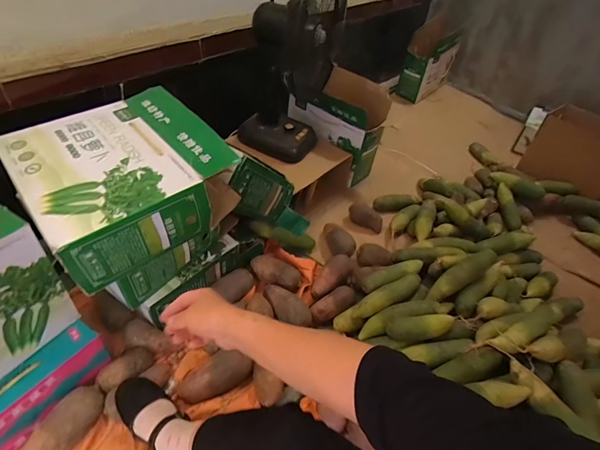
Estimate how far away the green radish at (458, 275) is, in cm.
89.8
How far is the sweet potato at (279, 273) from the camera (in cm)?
99.8
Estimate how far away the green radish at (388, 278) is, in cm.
97.6
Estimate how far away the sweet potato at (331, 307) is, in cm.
95.4
